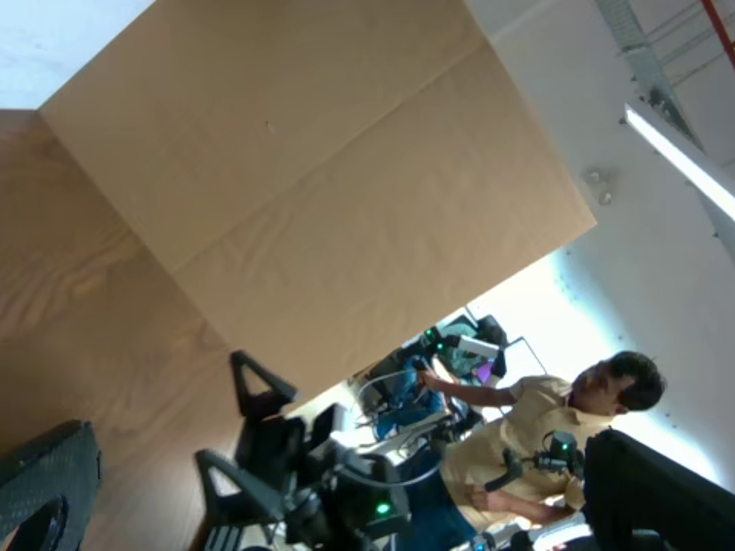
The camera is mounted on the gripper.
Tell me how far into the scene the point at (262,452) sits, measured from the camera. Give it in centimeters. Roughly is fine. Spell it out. Forty-eight centimetres
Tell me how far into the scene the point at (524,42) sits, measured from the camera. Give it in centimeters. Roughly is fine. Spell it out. Three hundred twenty-nine centimetres
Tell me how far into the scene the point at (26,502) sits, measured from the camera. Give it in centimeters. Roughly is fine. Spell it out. Seven centimetres
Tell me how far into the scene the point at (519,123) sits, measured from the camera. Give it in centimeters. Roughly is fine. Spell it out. Ninety-three centimetres
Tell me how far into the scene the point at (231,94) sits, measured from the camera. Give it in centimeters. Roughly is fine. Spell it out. Ninety-three centimetres
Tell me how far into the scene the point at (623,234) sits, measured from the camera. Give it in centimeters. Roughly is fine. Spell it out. Three hundred sixty-two centimetres
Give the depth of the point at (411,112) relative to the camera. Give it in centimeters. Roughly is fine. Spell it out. Ninety-three centimetres
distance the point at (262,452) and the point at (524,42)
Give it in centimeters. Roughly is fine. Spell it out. Three hundred forty-seven centimetres
